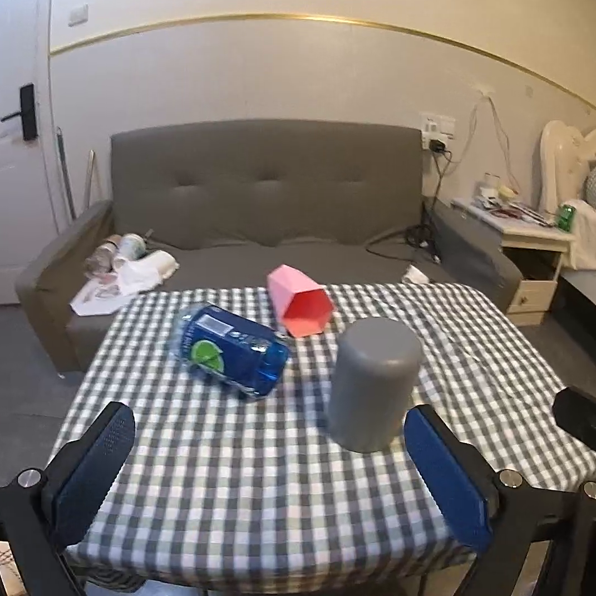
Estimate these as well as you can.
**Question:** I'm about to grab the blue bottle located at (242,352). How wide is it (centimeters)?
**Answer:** 6.3

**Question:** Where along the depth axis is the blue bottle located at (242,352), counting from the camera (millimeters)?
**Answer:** 303

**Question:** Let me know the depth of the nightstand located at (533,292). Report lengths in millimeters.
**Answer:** 1159

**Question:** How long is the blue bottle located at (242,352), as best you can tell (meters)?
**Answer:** 0.116

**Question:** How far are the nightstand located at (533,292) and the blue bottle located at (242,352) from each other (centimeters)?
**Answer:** 145.2

